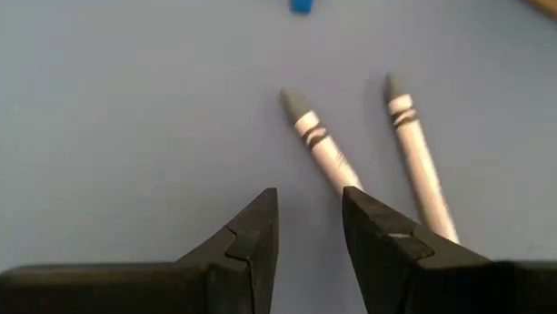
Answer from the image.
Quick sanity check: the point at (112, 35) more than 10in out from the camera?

Nope

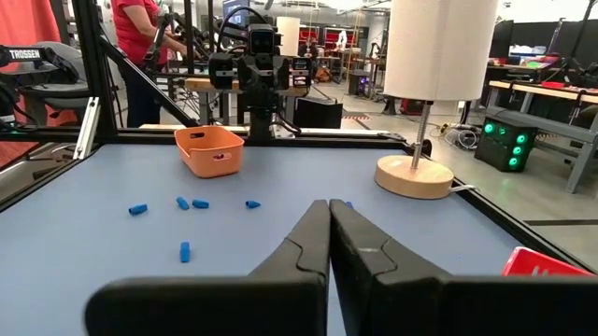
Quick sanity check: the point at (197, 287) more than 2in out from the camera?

Nope

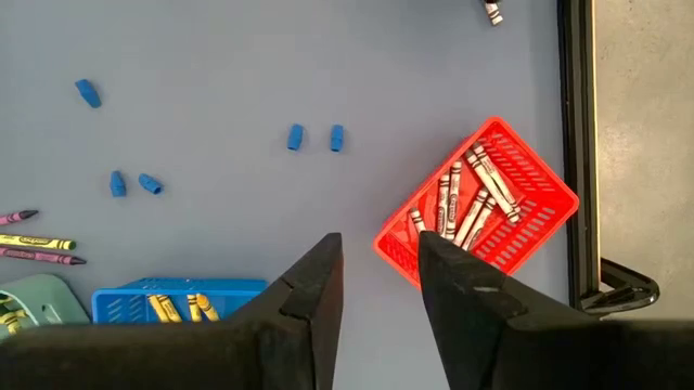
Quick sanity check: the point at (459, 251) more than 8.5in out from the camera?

Nope

